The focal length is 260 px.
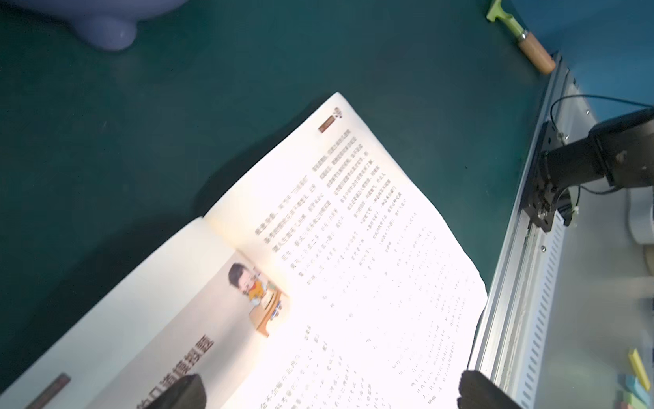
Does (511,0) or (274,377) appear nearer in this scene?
(274,377)

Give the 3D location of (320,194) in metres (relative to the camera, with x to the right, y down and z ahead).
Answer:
(-0.005, -0.007, 0.217)

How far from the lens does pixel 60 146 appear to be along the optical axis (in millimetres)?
155

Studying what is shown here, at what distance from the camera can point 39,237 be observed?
145 mm

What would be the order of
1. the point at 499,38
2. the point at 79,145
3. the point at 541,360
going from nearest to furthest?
the point at 79,145, the point at 541,360, the point at 499,38

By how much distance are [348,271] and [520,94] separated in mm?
424

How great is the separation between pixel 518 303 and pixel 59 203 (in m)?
0.451

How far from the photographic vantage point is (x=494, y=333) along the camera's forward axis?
0.984 ft

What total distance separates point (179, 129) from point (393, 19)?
0.263m

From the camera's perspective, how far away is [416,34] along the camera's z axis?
0.323 m

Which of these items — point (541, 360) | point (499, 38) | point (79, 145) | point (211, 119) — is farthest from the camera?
point (499, 38)

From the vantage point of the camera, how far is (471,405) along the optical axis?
3.11 inches

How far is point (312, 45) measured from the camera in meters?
0.248

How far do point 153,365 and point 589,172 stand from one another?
525 mm

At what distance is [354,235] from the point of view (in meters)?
0.224

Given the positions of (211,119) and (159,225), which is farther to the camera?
(211,119)

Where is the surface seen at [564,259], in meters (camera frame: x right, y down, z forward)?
(0.375, 0.081, 0.405)

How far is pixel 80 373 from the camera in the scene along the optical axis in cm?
12.7

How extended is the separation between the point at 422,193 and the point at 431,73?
0.486ft

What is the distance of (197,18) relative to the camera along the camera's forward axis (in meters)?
0.204

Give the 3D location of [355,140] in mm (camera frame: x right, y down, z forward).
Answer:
(27, -55, 246)

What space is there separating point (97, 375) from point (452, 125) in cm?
37.3

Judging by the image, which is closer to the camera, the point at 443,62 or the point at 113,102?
the point at 113,102
